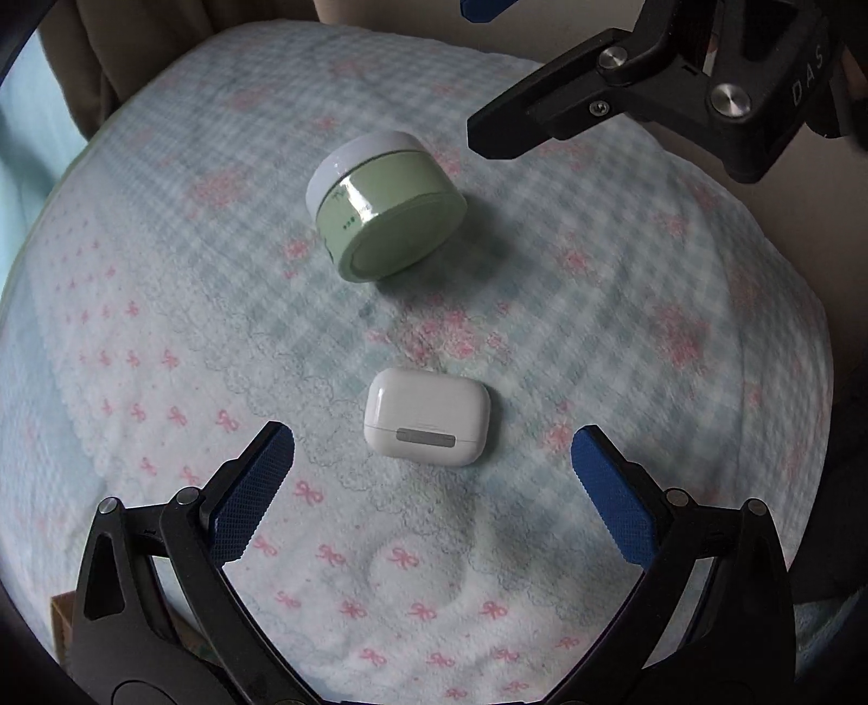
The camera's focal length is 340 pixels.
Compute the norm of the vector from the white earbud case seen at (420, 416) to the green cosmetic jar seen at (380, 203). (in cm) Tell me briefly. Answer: Estimated: 9.2 cm.
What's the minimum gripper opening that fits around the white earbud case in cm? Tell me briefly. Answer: 5.6 cm
